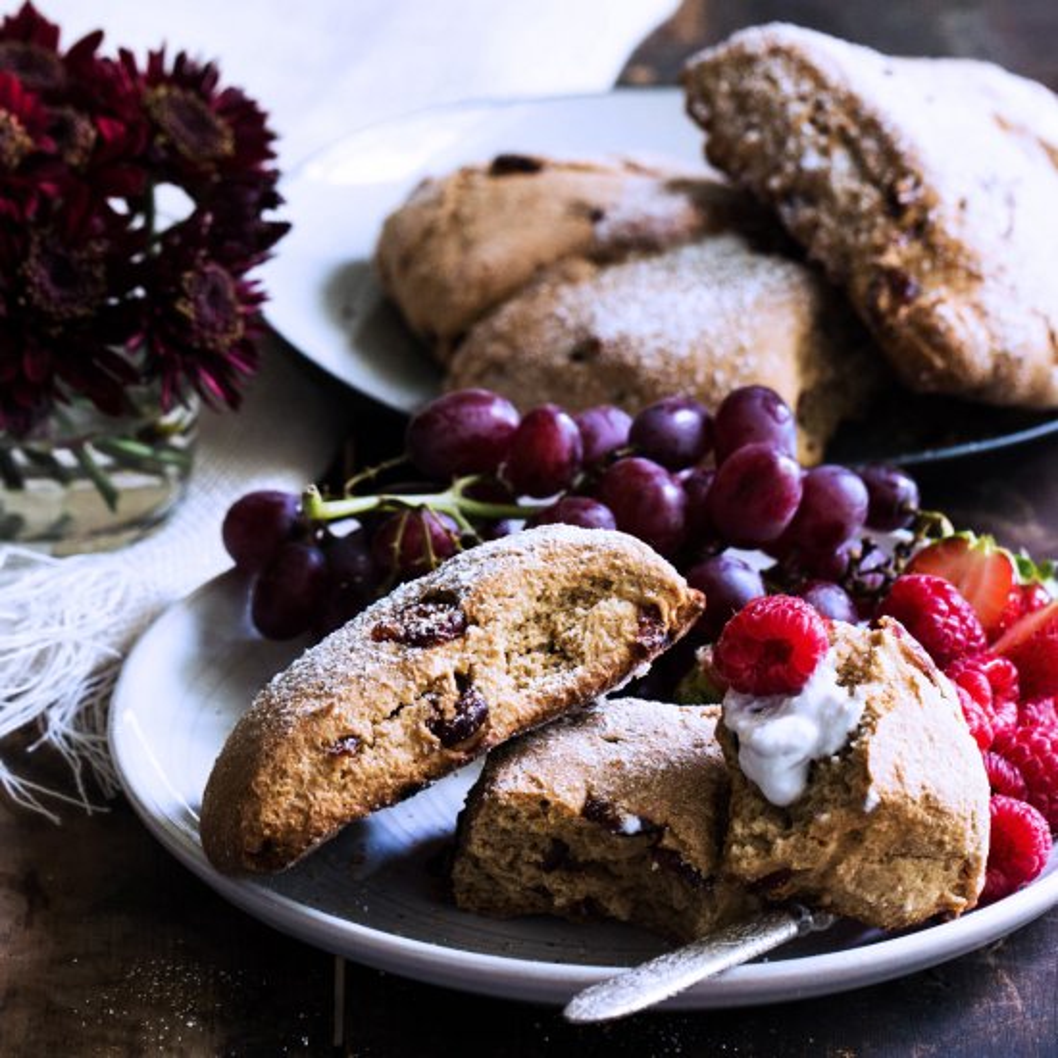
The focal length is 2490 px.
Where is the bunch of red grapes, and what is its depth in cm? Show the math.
Pixel: (581, 485)
Endpoints: (224, 526), (916, 491)
Size in pixels = sqrt((916 - 224)^2 + (526 - 491)^2) = 693 px
Actual size: about 15.1 cm
Distance from the camera = focal length * actual size / size in pixels = 2490 * 15.1 / 693 = 54.3 cm
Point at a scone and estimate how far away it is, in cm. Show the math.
Pixel: (435, 683)
Endpoints: (201, 822), (658, 556)
Size in pixels = sqrt((658 - 201)^2 + (822 - 556)^2) = 529 px
Actual size: about 9.9 cm
Distance from the camera = focal length * actual size / size in pixels = 2490 * 9.9 / 529 = 46.6 cm
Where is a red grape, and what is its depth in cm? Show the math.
Pixel: (462, 433)
Endpoints: (408, 453), (516, 412)
Size in pixels = sqrt((516 - 408)^2 + (453 - 412)^2) = 116 px
Actual size: about 2.6 cm
Distance from the camera = focal length * actual size / size in pixels = 2490 * 2.6 / 116 = 55.8 cm
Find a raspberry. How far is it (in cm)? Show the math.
Pixel: (935, 616)
Endpoints: (895, 583), (980, 651)
Size in pixels = sqrt((980 - 895)^2 + (651 - 583)^2) = 109 px
Actual size: about 2.2 cm
Distance from the camera = focal length * actual size / size in pixels = 2490 * 2.2 / 109 = 50.3 cm
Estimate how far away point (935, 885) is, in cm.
45.0
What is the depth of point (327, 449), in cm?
65.7
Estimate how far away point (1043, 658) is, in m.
0.510
